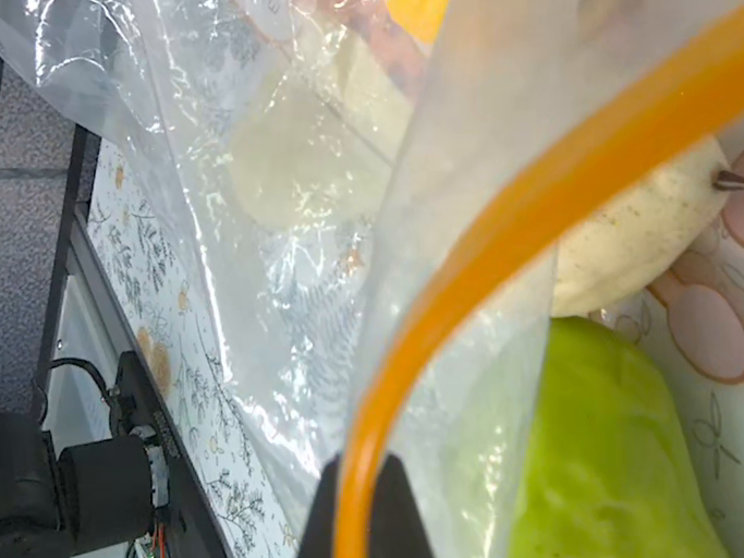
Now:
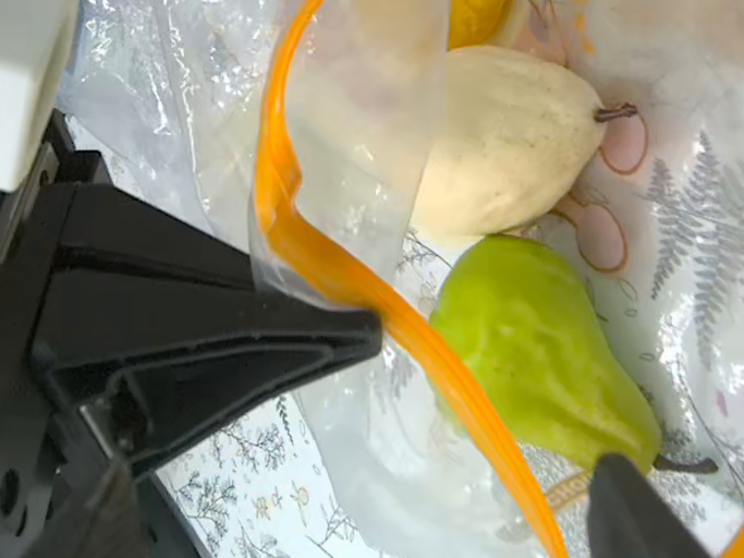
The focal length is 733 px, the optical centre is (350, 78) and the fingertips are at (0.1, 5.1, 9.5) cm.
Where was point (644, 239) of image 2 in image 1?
out of view
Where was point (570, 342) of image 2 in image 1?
[647, 518]
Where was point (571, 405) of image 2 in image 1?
out of view
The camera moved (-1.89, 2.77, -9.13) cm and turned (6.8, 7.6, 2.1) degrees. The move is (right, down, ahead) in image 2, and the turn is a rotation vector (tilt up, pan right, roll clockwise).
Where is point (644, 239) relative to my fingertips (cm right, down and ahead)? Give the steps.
Match in image 1: out of view, so can't triangulate
Depth: about 28.0 cm
Right of the camera: about 11.2 cm
Down from the camera: about 5.7 cm
Offset = (right, down, depth) - fingertips = (11.2, 5.7, 28.0) - (0.1, 5.1, 9.5) = (11.1, 0.6, 18.5) cm
Between the fingers? no
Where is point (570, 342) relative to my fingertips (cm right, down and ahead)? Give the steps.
Match in image 1: (647, 518)
Lens distortion: small
Corrected for the turn = (647, 518) rotated by (-6.8, -7.6, -2.1) degrees = (576, 611)
Disparity in y = 611 - 342 = 269 px
Pixels from centre = 611 - 78 = 533 px
Depth = (focal length * move down - pixels from centre * move ahead) / disparity = (733 * 2.77 - 533 * (-9.13)) / 269 = (2030.41 - (-4866.29)) / 269 = 6896.7 / 269 = 25.6 cm
Right of the camera: about 7.7 cm
Down from the camera: about 8.6 cm
Offset = (right, down, depth) - fingertips = (7.7, 8.6, 25.6) - (0.1, 5.1, 9.5) = (7.6, 3.5, 16.1) cm
Between the fingers? no
